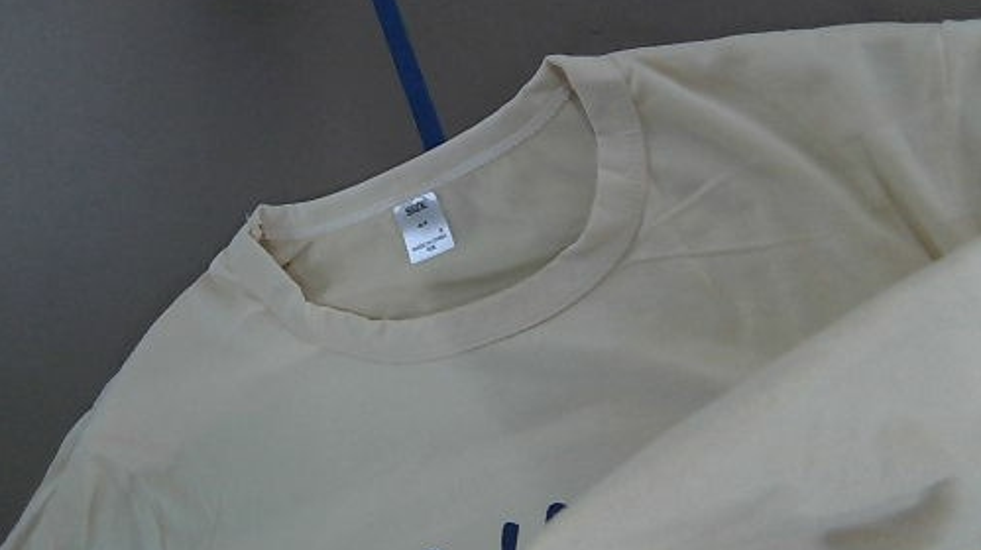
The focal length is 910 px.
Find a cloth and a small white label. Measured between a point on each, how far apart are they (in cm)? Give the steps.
Cloth: pixel (728, 321), depth ≈ 32.4 cm
Small white label: pixel (423, 222), depth ≈ 37.8 cm
Difference across the image ≈ 11.3 cm
Depth difference = 37.8 - 32.4 = 5.4 cm
Distance = √(difference across the image² + depth difference²) = √(11.3² + 5.4²) = 12.5 cm
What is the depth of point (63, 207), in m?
0.47
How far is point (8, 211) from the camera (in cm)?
48.7
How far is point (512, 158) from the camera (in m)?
0.36
